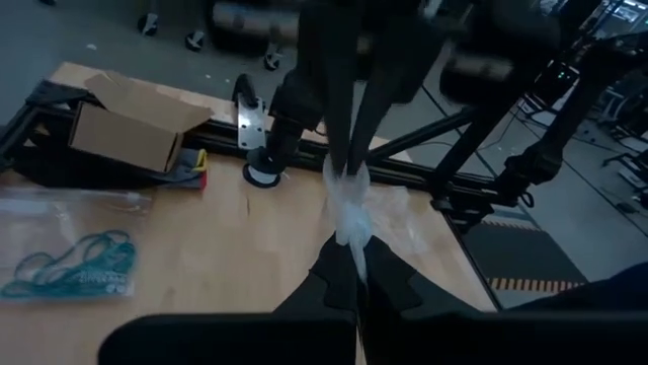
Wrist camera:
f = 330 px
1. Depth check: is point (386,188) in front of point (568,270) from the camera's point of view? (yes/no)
yes
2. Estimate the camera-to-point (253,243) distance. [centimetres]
It's roughly 46.1 cm from the lens.
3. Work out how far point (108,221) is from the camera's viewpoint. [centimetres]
Looks like 40.1 cm.
